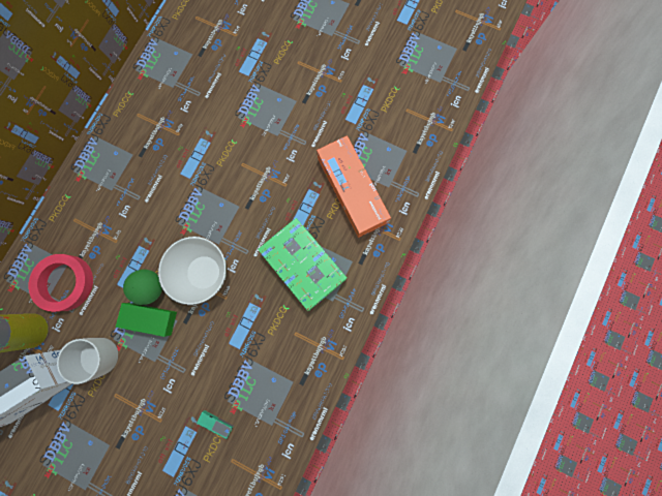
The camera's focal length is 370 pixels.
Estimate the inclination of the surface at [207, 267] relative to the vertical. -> About 90 degrees.
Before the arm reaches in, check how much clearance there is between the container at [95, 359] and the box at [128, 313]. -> About 3 centimetres.
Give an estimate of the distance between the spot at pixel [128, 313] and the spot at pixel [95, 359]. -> About 11 centimetres.
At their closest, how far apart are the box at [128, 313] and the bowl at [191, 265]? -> About 3 centimetres.
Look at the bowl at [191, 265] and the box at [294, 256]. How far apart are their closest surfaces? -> About 6 centimetres.
